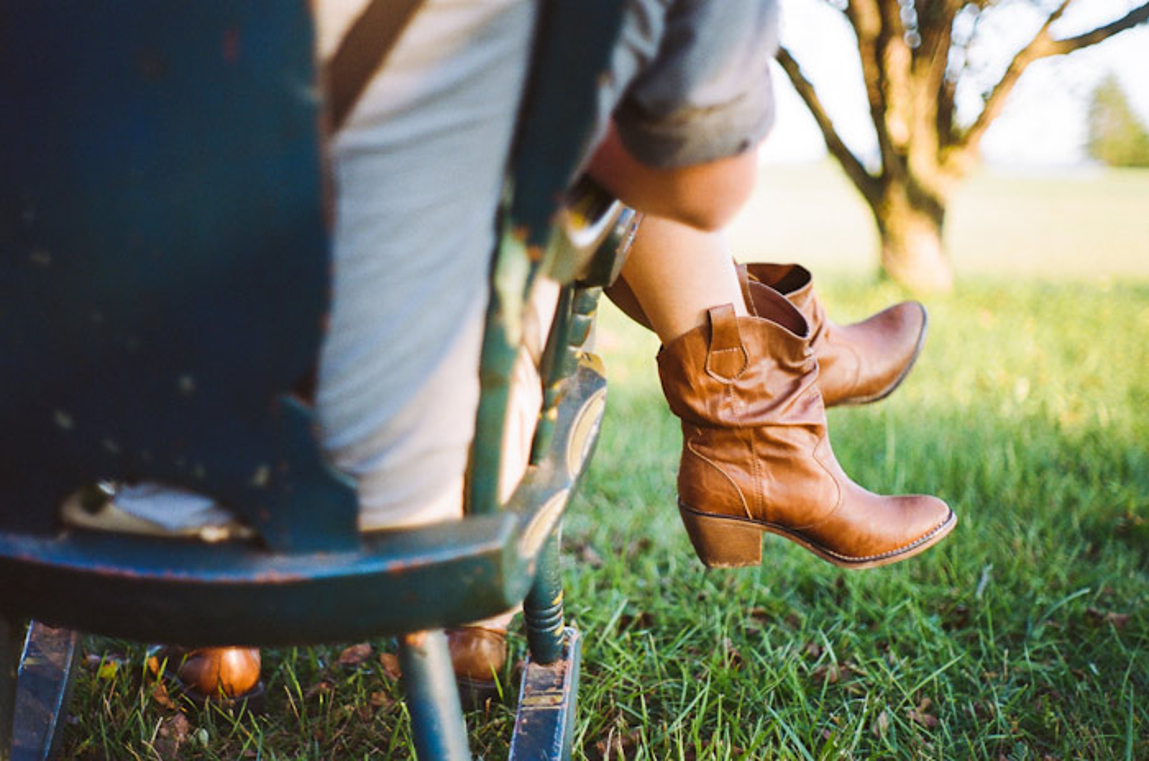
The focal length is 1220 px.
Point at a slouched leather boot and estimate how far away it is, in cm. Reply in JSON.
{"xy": [773, 450], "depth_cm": 103.8}
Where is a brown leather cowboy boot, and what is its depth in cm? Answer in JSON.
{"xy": [833, 343], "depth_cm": 121.5}
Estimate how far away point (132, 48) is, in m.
0.582
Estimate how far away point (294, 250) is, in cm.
60.0
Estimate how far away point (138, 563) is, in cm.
65.6
